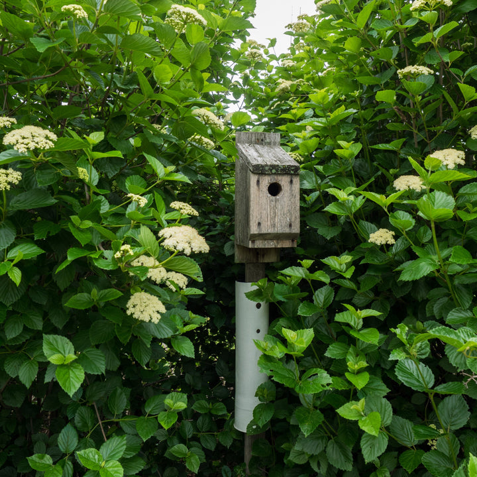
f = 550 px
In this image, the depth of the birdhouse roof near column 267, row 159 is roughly 163.1 cm.
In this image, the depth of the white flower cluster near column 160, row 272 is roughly 123.6 cm.
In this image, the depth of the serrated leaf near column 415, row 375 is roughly 122.9 cm.
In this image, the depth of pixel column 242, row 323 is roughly 168.9 cm.
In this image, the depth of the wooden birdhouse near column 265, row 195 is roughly 160.4 cm.
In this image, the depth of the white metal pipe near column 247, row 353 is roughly 167.8 cm.
